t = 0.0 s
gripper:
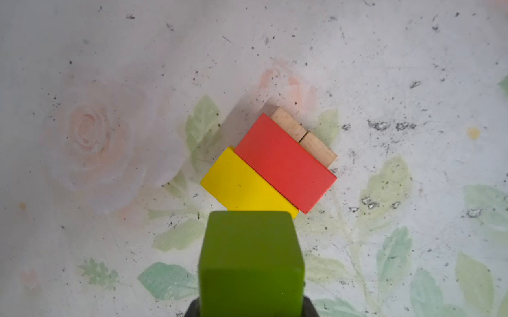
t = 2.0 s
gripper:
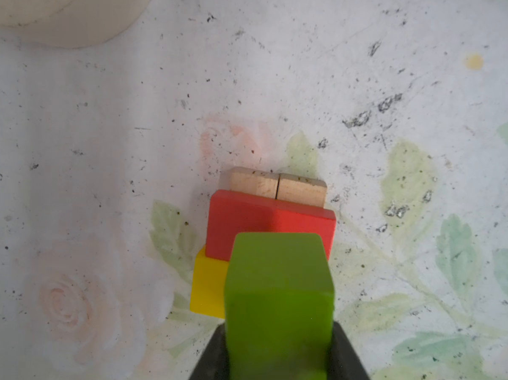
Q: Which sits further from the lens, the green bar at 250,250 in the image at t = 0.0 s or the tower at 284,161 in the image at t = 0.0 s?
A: Looks like the tower.
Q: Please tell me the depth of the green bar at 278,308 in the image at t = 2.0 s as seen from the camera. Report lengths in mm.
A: 76 millimeters from the camera.
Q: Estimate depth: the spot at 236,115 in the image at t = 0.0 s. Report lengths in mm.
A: 201 millimeters.
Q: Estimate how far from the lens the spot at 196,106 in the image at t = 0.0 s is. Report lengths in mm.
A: The camera is 203 millimeters from the spot at 196,106 in the image at t = 0.0 s.
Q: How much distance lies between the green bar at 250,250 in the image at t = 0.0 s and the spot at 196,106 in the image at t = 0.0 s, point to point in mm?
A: My estimate is 144 millimeters.
